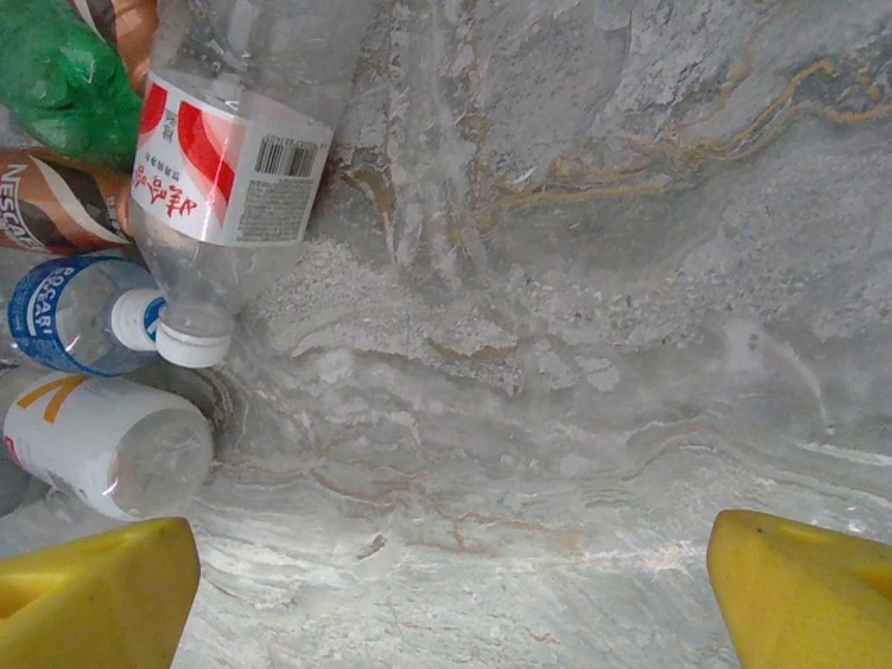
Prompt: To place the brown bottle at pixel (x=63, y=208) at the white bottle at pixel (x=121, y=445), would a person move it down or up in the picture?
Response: down

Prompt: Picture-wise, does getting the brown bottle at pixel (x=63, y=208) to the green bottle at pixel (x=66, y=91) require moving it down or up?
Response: up

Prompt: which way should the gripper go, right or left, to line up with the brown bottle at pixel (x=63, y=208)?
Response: left

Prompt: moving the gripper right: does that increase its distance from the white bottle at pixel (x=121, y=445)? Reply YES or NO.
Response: YES

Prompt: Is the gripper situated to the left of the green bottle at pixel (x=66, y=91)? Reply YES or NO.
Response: NO

